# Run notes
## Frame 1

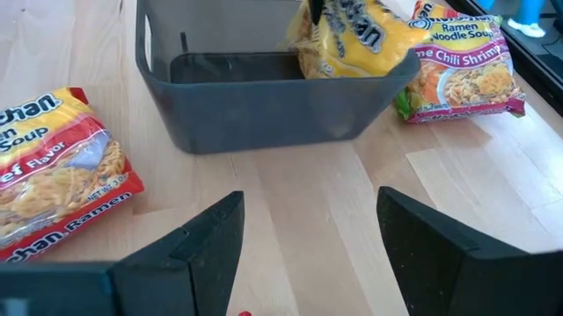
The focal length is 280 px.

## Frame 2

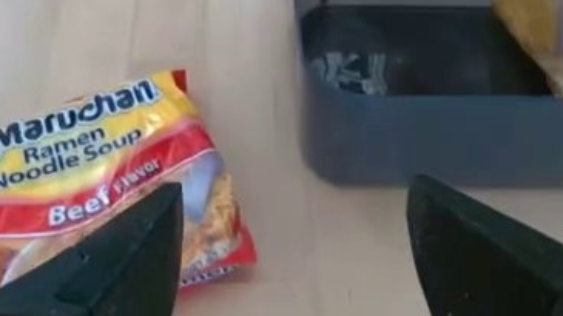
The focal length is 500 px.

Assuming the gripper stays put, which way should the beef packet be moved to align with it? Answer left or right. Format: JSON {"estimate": "right"}
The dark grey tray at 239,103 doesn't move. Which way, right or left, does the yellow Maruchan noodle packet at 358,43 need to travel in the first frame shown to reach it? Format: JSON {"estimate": "left"}
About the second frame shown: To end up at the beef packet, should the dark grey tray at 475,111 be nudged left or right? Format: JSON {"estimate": "left"}
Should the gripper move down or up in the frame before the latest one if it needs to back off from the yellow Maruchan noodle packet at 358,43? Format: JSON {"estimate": "down"}
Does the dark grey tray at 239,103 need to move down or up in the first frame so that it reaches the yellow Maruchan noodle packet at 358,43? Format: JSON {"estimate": "up"}
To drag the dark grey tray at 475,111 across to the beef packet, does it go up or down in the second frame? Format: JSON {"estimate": "down"}
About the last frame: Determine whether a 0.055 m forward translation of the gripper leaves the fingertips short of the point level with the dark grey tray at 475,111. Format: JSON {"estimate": true}
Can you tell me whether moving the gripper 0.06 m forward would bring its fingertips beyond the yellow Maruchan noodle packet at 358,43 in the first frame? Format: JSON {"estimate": false}
